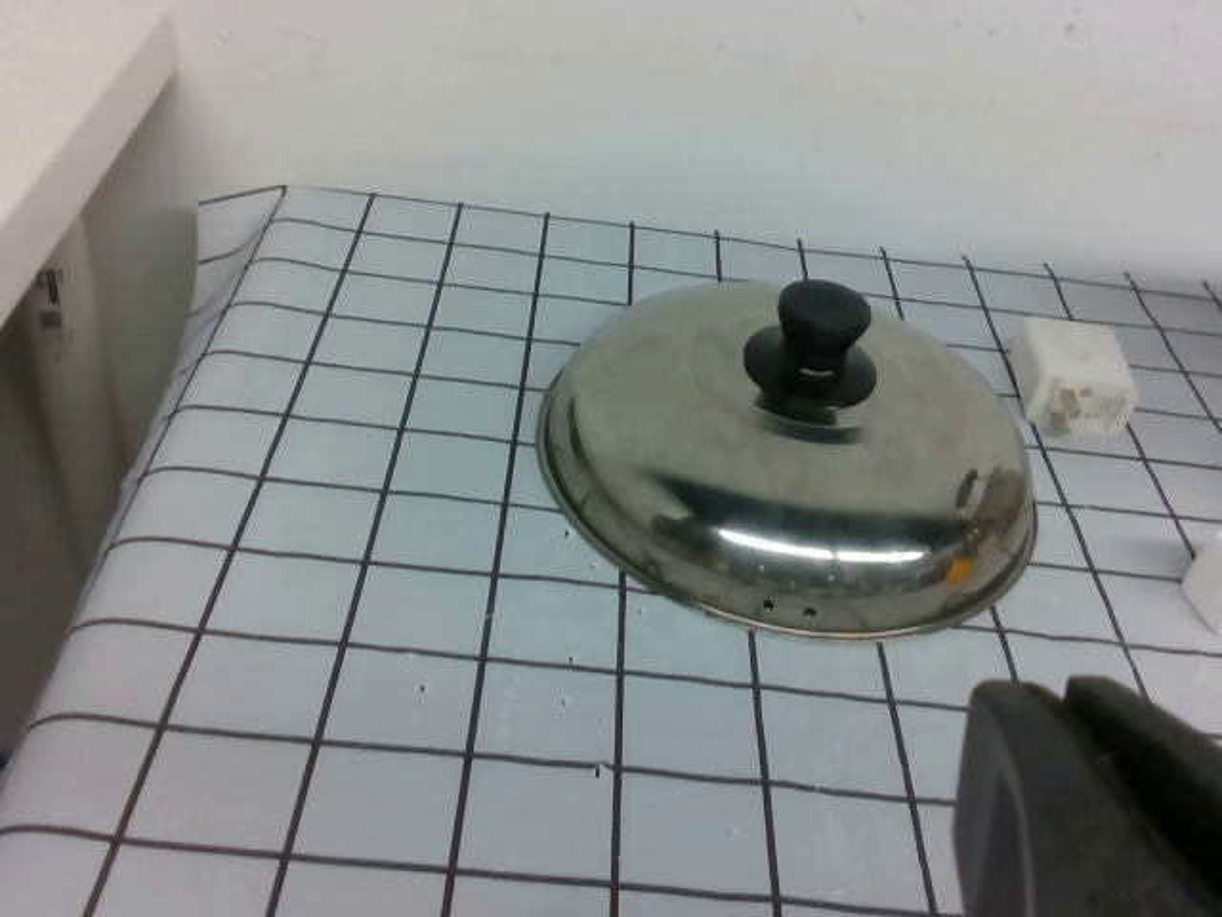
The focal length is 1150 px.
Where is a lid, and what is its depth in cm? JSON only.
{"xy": [789, 469], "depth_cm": 45.7}
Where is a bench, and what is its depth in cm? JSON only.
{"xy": [382, 574], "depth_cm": 43.9}
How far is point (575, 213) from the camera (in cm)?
70.8
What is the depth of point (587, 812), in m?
0.37
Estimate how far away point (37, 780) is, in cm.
35.2
